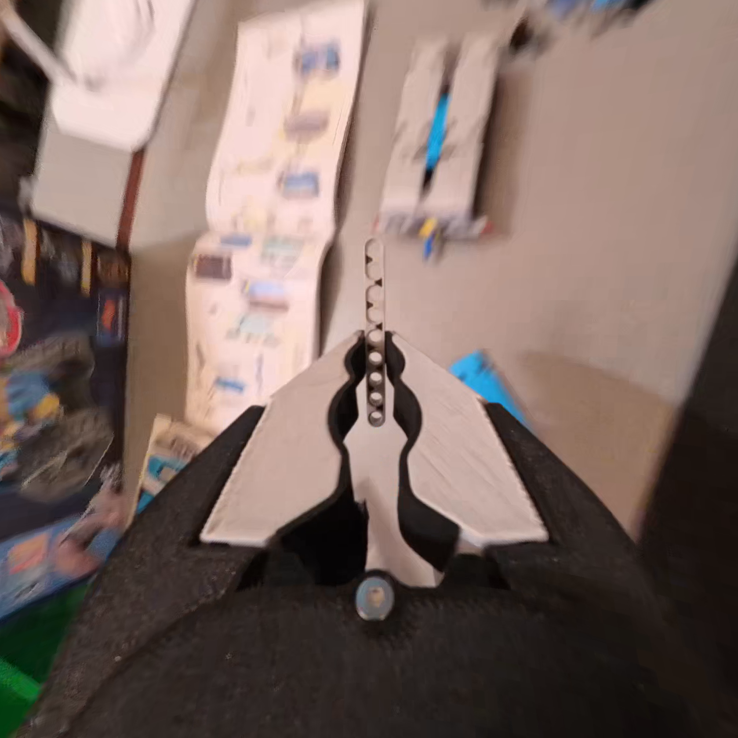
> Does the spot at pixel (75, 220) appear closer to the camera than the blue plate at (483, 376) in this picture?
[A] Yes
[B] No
[B] No
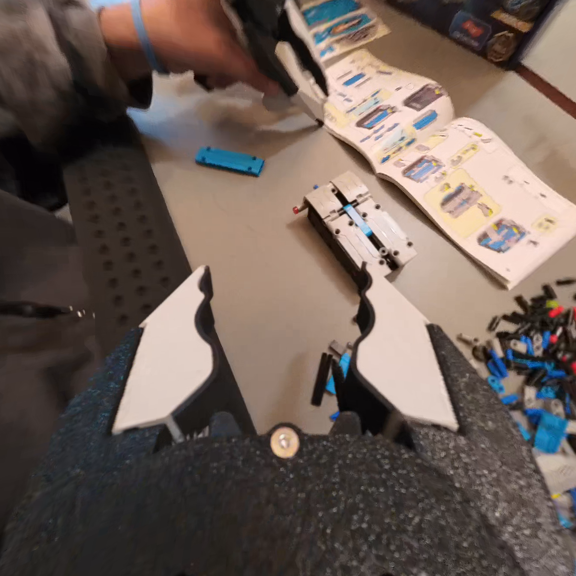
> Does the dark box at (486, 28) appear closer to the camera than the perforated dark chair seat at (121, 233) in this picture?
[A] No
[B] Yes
[A] No
